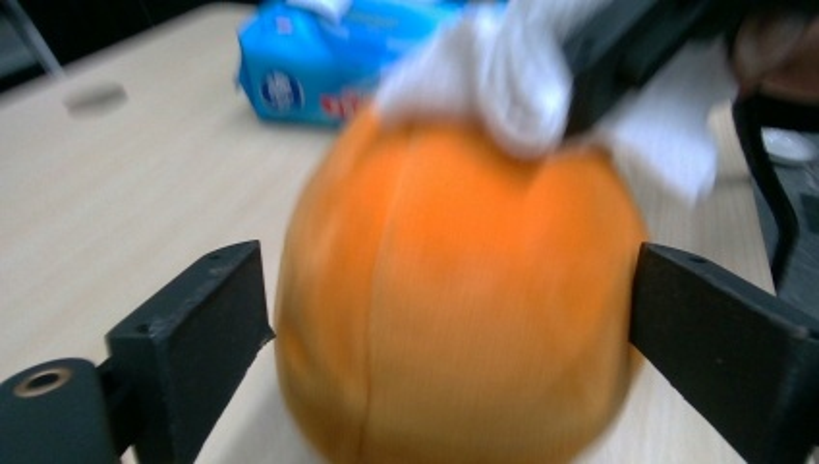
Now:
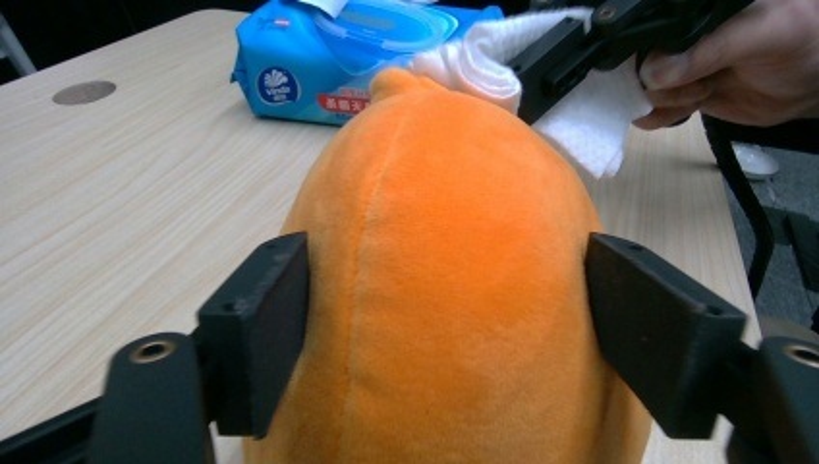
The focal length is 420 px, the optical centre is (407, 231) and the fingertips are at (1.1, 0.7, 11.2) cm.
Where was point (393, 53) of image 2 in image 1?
[398, 50]
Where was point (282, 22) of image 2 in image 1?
[285, 28]
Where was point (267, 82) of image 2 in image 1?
[270, 87]
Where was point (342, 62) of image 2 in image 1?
[345, 63]
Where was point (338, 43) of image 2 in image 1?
[341, 44]
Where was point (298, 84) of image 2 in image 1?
[301, 88]
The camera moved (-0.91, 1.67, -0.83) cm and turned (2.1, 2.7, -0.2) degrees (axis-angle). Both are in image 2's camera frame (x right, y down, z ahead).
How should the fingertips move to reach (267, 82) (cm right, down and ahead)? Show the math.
Match in image 1: (270, 87)
Lens distortion: small
Corrected for the turn = (270, 87) rotated by (-2.1, -2.7, 0.2) degrees = (250, 101)
Shift in y = 101 - 82 = 19 px
Pixels from centre = 101 - 231 = -130 px
Depth = (focal length · move down - pixels from centre · move ahead) / shift = (420 · 1.67 - (-130) · (-0.83)) / 19 = (701.4 - 107.9) / 19 = 593.5 / 19 = 31.2 cm
Right of the camera ≈ -10.5 cm
Down from the camera ≈ -11.2 cm
From the fingertips = (right, down, depth) - fingertips = (-10.5, -11.2, 31.2) - (1.1, 0.7, 11.2) = (-11.6, -11.9, 20.0) cm
Between the fingers? no
